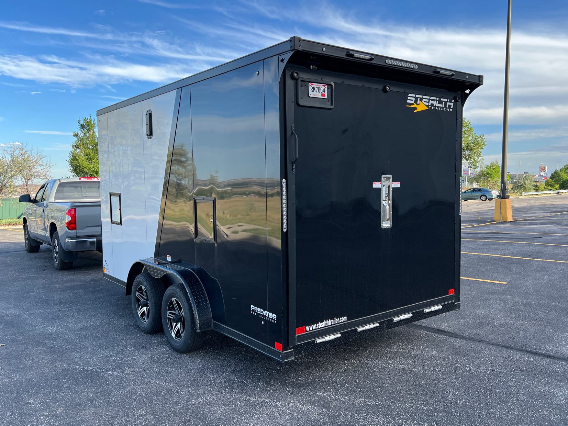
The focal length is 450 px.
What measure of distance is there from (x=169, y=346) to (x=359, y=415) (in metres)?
2.56

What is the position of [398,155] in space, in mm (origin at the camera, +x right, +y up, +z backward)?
(1159, 577, -4483)

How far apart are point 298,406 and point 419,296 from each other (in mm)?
1818

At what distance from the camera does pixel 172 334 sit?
16.7ft

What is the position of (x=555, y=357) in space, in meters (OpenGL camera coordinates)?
(2.88, -1.54, -4.65)

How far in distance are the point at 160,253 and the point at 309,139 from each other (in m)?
2.72

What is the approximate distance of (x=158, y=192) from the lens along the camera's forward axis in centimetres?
546

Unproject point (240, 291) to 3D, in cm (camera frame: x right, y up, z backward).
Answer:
(-40, -73, -420)

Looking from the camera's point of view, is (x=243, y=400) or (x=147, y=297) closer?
(x=243, y=400)

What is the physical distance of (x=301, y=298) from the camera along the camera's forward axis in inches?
150

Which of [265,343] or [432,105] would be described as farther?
[432,105]

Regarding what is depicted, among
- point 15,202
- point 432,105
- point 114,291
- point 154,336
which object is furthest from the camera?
point 15,202

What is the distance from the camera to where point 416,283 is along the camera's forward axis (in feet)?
15.5

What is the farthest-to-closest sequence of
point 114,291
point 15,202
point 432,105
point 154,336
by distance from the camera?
point 15,202 > point 114,291 > point 154,336 > point 432,105

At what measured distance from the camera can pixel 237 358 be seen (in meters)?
4.83

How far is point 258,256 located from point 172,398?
57.1 inches

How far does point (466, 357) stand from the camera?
4.70 m

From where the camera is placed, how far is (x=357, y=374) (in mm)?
4330

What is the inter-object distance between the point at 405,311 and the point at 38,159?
2894 cm

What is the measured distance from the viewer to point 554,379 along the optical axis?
412 centimetres

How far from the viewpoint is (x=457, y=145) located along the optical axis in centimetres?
507

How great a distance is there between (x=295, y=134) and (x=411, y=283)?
6.92 feet

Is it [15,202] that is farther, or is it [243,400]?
[15,202]
